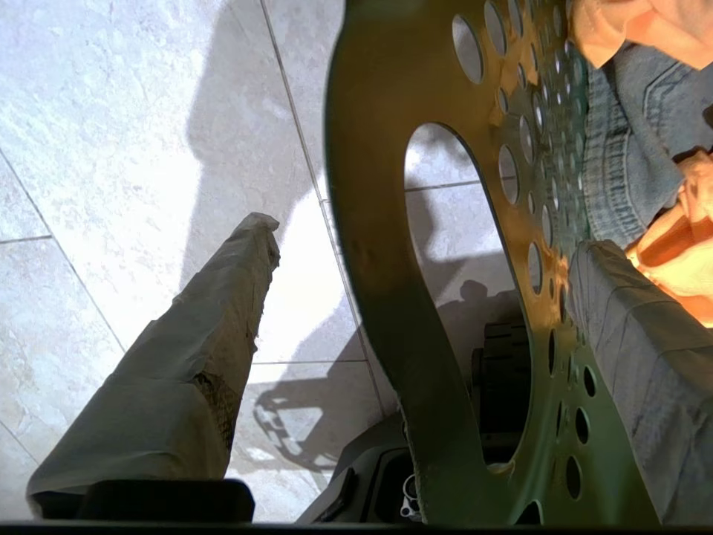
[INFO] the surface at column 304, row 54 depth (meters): 0.467
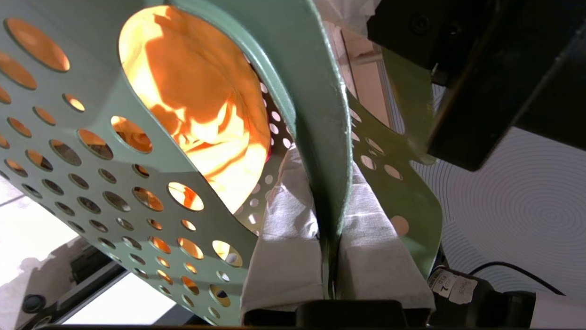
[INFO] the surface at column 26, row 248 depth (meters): 0.587
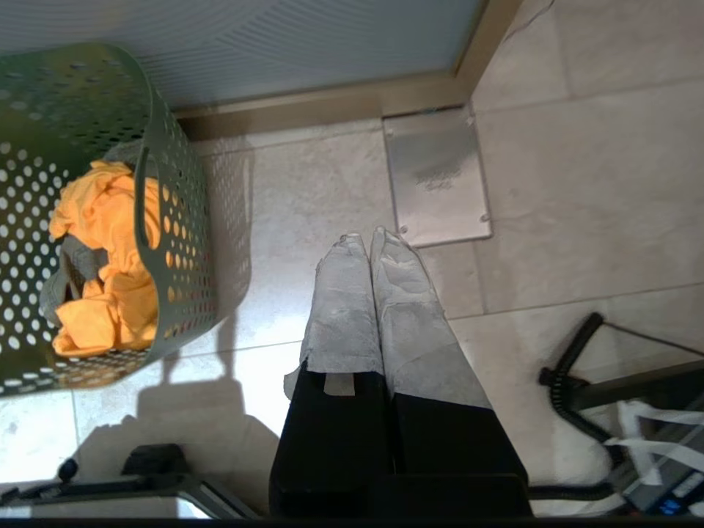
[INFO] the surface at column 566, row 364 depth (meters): 0.757
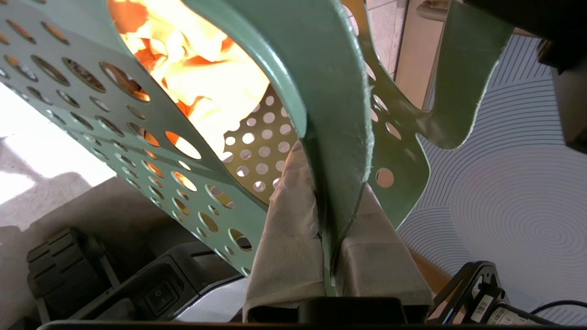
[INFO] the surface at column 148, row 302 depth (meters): 0.343
